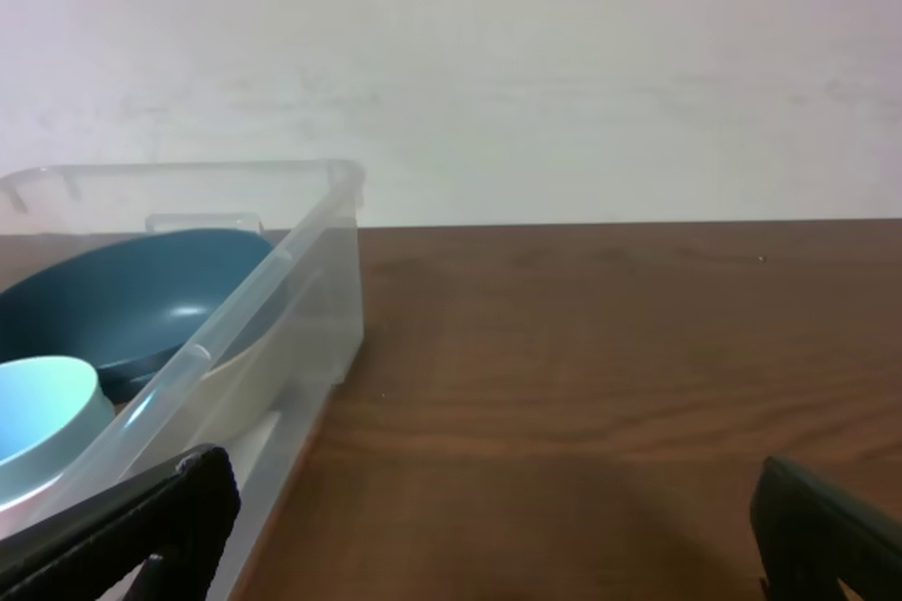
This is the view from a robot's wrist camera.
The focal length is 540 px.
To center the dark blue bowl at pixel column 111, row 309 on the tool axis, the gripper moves 0.261 metres to the left and 0.090 metres down.
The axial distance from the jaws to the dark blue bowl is 0.260 metres.
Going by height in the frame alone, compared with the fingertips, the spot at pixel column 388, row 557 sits lower.
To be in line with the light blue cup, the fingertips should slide 0.199 metres to the left.
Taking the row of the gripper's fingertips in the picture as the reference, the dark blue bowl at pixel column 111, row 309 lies above it.
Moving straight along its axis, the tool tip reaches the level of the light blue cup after 0.121 metres.
